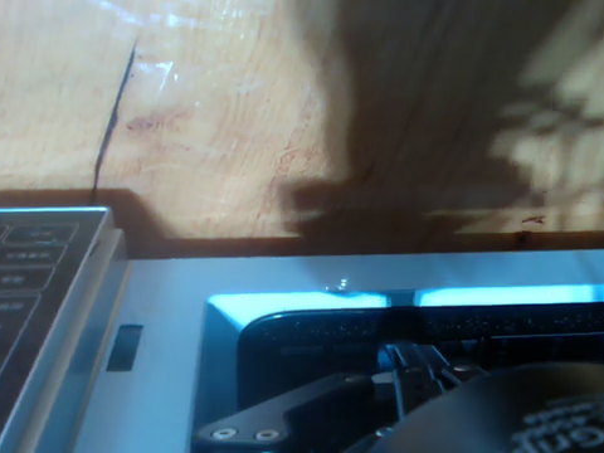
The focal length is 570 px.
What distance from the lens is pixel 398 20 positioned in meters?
0.264

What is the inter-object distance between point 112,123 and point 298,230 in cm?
11.0

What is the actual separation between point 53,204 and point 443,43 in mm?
210

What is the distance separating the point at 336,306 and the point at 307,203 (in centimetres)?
6.5

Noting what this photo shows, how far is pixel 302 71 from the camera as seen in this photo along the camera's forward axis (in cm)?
27.2

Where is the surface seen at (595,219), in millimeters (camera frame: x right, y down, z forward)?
(173, -4, 331)

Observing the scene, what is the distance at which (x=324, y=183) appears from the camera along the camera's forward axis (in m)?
0.303

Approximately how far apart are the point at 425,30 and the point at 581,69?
3.34 inches

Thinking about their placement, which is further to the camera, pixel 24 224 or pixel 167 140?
pixel 167 140

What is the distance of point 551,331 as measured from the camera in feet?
0.941

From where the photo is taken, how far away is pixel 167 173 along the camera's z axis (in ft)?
0.958

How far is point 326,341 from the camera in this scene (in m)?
0.277

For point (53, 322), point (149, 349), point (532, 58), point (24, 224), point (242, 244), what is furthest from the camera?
point (242, 244)

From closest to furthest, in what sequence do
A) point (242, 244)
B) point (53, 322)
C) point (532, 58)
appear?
point (53, 322), point (532, 58), point (242, 244)

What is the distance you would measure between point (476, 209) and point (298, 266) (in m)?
0.110

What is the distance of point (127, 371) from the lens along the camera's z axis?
217 millimetres

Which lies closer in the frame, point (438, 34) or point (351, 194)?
point (438, 34)

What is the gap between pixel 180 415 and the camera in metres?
0.201

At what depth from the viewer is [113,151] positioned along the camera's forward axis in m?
0.284

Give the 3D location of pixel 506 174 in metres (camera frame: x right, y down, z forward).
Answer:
(0.112, -0.029, 0.310)

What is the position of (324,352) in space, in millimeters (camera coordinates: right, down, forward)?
(11, 62, 279)

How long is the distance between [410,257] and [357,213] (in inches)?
1.61
